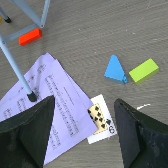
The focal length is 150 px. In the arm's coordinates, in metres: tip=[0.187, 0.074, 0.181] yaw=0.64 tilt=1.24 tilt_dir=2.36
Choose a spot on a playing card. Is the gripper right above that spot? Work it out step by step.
Playing card: pixel (100, 119)
Where the gripper would land: (119, 118)
Error right in the image ≈ -0.041 m
Error up in the image ≈ 0.000 m
Image right, in the arm's axes = (cos(yaw), sin(yaw)) = (cos(0.64), sin(0.64)) = (0.802, 0.597)
Image up, in the arm's axes = (-sin(yaw), cos(yaw)) = (-0.597, 0.802)
Move = error right × image right + error up × image up = -0.041 × (0.802, 0.597) + 0.000 × (-0.597, 0.802) = (-0.033, -0.024) m
Goal = tip + move = (0.187, 0.074) + (-0.033, -0.024) = (0.154, 0.050) m
Distance to move = √((-0.033)² + (-0.024)²) = 0.041 m
Lined up (within 0.02 m)? 0.041 ≥ 0.02, so no
